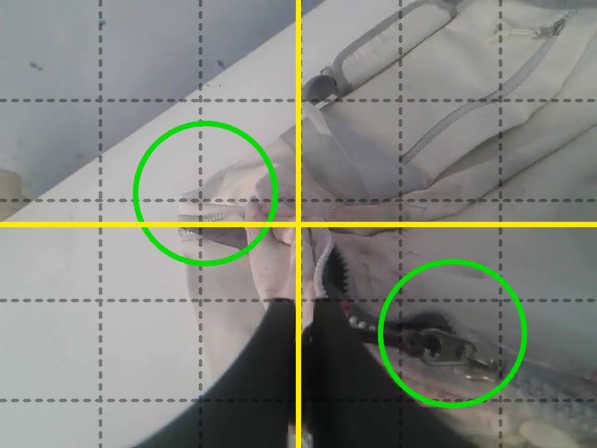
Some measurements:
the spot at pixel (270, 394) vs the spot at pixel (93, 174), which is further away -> The spot at pixel (93, 174)
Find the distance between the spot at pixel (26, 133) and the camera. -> 47.5 cm
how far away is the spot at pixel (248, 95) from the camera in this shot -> 51.0 cm
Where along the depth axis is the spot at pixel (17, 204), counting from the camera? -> 53.2 cm
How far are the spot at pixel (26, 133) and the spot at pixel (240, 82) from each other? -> 22.8 cm
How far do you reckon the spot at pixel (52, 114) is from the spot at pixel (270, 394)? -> 48.5 cm
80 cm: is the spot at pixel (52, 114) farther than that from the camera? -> No
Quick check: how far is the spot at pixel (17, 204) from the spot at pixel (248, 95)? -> 29.4 cm
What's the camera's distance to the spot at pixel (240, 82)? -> 52.3 cm
